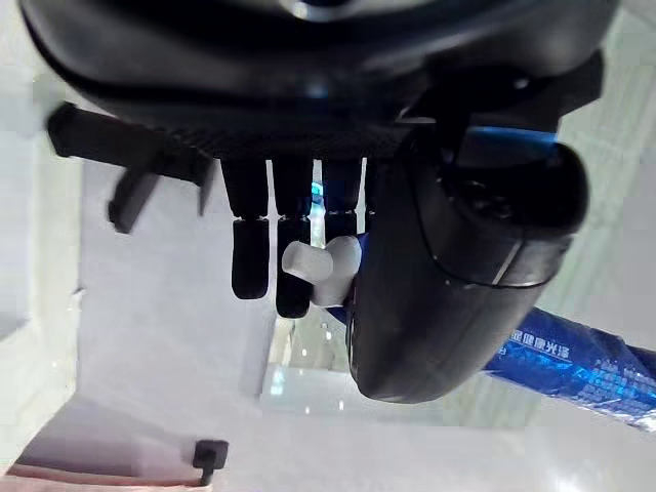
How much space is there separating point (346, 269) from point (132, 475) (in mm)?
712

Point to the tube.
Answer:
[574,364]

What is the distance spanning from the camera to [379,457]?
687 millimetres

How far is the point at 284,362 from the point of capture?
0.567 m

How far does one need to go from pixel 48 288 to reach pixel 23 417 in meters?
0.156

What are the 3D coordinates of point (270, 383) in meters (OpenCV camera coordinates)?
(-0.134, 0.228, 0.574)

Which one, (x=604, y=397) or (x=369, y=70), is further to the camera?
(x=604, y=397)

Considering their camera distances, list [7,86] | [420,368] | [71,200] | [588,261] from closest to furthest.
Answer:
[420,368]
[7,86]
[71,200]
[588,261]

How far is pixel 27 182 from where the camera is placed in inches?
12.81

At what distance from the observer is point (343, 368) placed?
0.599 meters

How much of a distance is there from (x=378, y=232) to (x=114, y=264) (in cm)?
52.3

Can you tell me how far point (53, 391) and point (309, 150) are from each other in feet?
1.866

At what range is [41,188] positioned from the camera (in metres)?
0.345

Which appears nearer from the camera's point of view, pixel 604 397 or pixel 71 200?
pixel 604 397

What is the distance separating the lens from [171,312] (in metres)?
0.497

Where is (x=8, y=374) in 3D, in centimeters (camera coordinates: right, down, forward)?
(-36.7, 12.5, 33.5)

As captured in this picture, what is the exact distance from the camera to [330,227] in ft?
0.448

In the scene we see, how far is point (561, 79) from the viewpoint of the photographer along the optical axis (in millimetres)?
45
